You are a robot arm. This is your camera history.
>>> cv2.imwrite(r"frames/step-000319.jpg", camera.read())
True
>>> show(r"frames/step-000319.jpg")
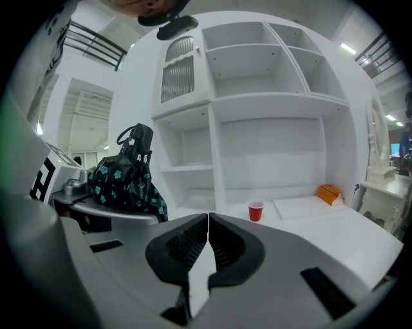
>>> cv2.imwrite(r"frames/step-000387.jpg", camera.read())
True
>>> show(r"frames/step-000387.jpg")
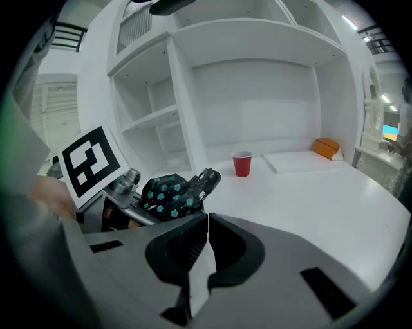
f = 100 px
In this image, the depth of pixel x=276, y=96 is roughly 37.8 cm.
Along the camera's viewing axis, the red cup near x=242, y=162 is 30.8 cm out.
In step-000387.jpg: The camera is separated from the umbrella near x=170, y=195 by 10.3 cm.
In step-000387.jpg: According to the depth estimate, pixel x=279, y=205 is 18.9 cm from the camera.
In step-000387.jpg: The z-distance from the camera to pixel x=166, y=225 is 7.2 cm.
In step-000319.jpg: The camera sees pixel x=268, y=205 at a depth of 49.0 cm.
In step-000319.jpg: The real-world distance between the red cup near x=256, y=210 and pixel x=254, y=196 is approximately 22.5 cm.
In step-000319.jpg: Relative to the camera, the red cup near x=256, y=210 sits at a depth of 36.4 cm.
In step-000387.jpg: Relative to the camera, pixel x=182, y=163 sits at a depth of 55.7 cm.
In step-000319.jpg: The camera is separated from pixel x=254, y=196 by 56.9 cm.
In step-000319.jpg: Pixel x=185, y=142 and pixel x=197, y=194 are 37.9 cm apart.
